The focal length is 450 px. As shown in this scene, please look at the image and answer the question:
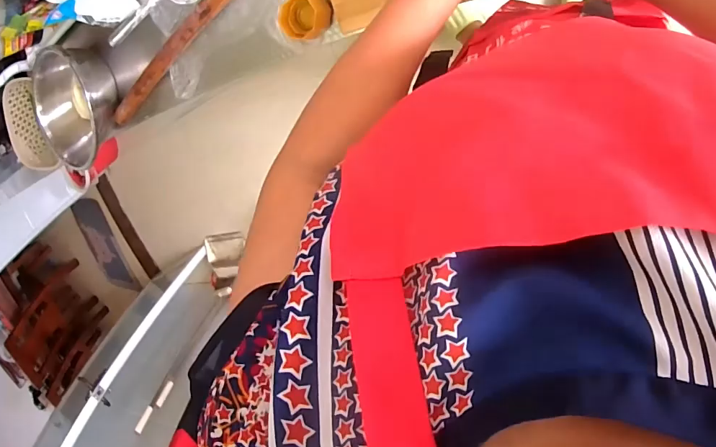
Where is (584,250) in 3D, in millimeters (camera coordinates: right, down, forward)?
(79, 11, 142)

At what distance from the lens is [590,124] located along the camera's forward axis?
6.37 inches

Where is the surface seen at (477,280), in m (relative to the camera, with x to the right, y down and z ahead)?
(0.043, 0.021, 0.157)

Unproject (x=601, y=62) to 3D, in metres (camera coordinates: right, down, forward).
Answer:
(0.117, -0.078, 0.182)

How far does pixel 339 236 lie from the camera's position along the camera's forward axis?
0.206m

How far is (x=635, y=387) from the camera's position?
10.6 centimetres

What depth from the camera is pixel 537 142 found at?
171mm

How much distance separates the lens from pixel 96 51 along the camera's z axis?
69.5cm

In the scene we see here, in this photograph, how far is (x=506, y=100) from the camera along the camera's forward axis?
0.642 feet

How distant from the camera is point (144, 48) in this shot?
676mm

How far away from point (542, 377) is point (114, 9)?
78.6 centimetres

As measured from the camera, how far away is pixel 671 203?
12.7 cm

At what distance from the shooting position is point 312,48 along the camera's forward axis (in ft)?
1.805
